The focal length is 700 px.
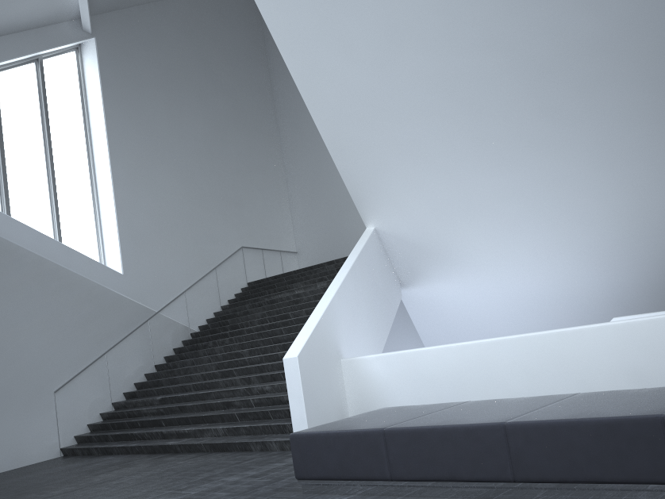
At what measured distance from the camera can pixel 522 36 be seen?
373 inches

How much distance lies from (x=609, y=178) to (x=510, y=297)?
4.72 m

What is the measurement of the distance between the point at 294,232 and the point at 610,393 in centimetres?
1887

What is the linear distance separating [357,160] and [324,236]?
32.6ft

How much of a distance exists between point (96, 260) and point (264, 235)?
685 centimetres

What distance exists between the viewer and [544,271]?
13661 mm

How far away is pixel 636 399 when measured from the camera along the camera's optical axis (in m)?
5.31

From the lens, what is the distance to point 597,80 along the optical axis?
31.1 feet

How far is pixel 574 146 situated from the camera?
10645mm

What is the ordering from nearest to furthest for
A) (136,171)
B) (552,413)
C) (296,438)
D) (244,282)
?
(552,413) < (296,438) < (136,171) < (244,282)

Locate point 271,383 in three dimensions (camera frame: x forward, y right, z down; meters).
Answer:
(12.23, -1.05, 2.33)

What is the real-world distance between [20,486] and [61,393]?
13.2 ft

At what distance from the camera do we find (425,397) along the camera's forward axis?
33.6 feet

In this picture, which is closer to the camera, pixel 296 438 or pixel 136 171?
pixel 296 438

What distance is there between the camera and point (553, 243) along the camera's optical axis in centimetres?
1282

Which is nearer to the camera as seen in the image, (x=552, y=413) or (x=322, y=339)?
(x=552, y=413)

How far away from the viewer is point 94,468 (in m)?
11.1

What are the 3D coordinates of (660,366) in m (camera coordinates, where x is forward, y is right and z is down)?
(8.03, 3.78, 1.35)

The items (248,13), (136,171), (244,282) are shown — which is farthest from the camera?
(248,13)

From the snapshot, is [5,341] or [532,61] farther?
[5,341]

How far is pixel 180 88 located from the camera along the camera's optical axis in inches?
788

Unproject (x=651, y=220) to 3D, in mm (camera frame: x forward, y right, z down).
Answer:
(11149, 5092, -468)

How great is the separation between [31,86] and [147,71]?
141 inches
